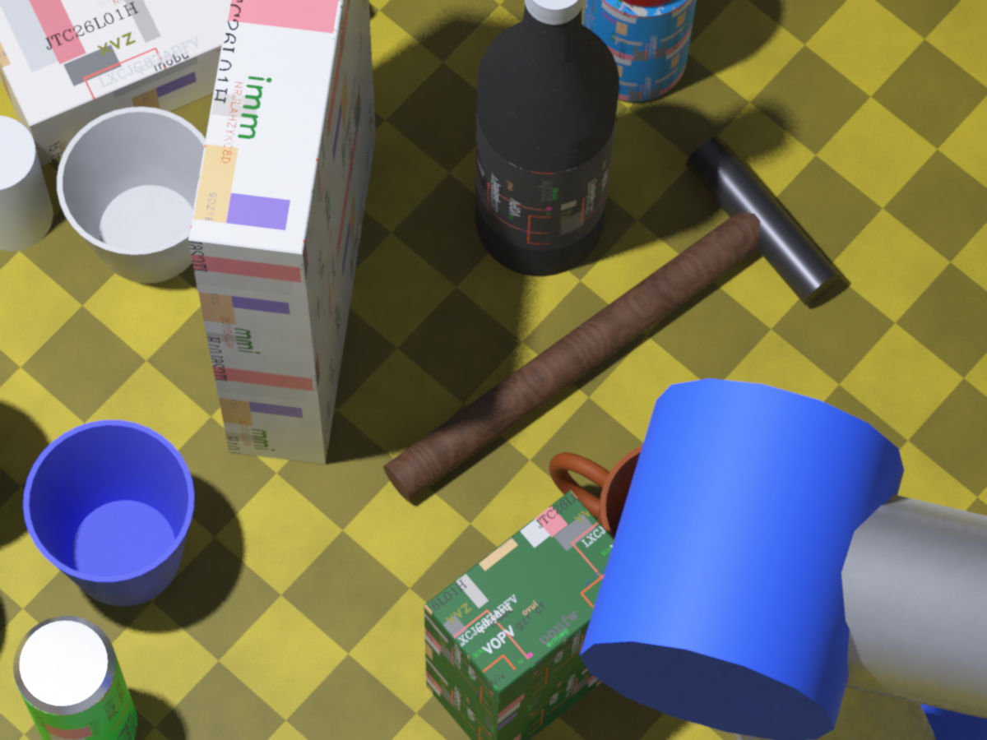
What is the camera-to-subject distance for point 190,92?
1.950m

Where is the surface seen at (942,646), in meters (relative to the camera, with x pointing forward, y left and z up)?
(1.287, -0.175, -0.108)

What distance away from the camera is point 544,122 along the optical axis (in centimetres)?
174.1

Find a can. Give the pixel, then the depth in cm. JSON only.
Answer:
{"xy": [73, 682], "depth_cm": 170.2}

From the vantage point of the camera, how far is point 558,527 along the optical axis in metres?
1.704

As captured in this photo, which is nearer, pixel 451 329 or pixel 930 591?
pixel 930 591

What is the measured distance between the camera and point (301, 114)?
1614 millimetres

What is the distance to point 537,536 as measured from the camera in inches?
67.00

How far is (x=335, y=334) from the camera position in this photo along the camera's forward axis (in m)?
1.839

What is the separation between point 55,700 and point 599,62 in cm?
43.7

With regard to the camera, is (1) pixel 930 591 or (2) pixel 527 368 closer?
(1) pixel 930 591

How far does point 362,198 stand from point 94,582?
0.292 meters

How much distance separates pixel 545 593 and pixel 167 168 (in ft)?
1.284

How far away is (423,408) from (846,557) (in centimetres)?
64.2

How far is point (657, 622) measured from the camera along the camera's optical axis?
49.73 inches

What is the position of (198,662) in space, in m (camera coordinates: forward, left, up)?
(1.844, 0.165, -0.163)

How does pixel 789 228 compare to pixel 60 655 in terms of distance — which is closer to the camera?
pixel 60 655

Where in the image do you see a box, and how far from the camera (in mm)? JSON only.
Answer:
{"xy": [519, 626], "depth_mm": 1685}

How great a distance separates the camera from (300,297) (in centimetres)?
164.3
